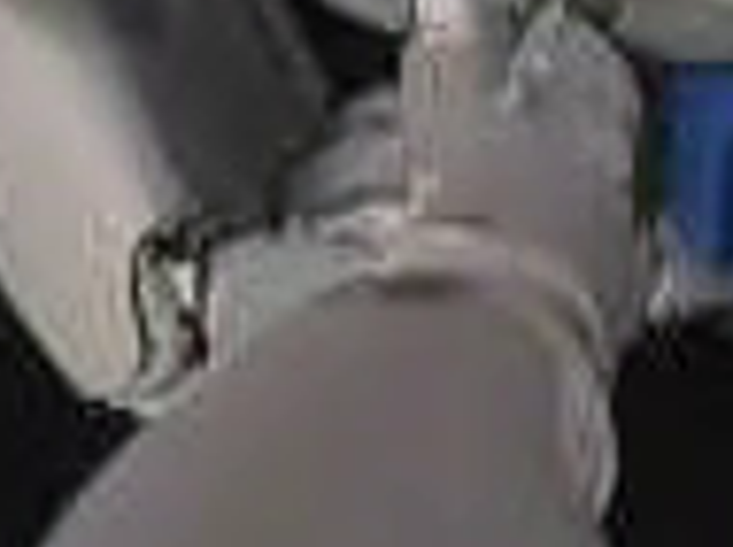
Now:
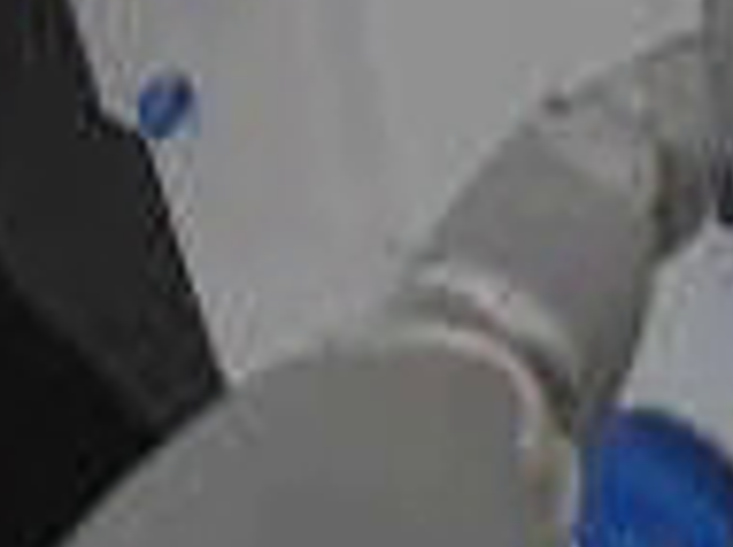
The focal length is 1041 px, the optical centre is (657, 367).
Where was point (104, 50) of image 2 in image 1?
out of view
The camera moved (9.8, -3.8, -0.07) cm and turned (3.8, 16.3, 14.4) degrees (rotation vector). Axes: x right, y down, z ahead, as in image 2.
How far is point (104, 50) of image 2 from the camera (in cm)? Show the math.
Same point in image 1: out of view, so can't triangulate
Depth ≈ 30.1 cm
